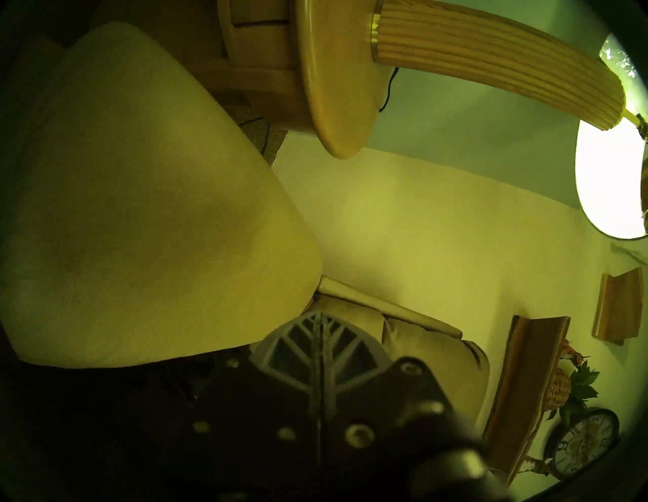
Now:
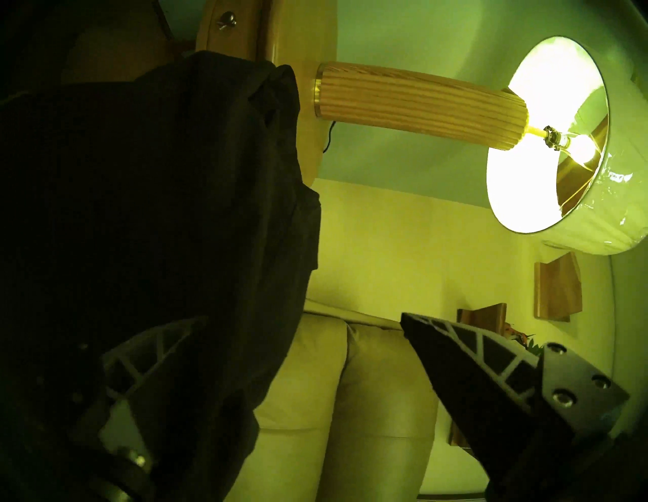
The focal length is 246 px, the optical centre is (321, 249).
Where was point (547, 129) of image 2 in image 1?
[638, 117]
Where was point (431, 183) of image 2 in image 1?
[502, 165]
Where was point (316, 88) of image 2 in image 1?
[374, 25]
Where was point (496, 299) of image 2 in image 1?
[557, 310]
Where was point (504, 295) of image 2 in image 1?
[565, 306]
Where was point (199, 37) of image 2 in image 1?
out of view
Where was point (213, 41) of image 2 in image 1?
out of view
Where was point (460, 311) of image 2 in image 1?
[516, 318]
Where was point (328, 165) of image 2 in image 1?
[383, 133]
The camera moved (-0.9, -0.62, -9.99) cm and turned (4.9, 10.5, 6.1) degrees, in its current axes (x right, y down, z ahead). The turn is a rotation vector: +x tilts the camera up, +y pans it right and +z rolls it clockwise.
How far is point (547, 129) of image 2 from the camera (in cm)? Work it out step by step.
Match in image 1: (638, 117)
Lens distortion: too large to triangulate
Estimated depth ~ 44.5 cm
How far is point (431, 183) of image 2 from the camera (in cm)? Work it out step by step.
Match in image 1: (502, 165)
Lens distortion: too large to triangulate
Estimated depth ~ 123.6 cm
